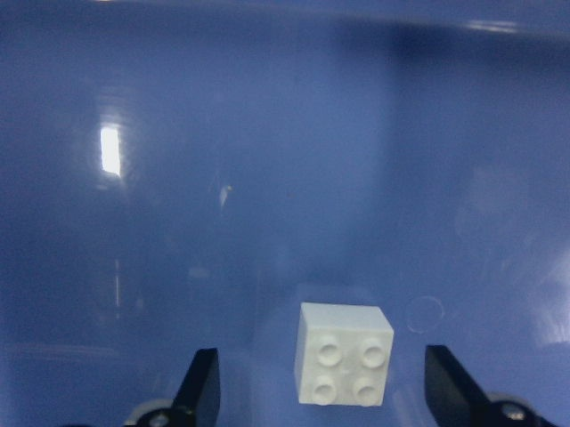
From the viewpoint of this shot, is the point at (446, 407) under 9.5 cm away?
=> no
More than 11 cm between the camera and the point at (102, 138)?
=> yes
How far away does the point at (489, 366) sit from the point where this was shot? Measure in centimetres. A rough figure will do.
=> 18
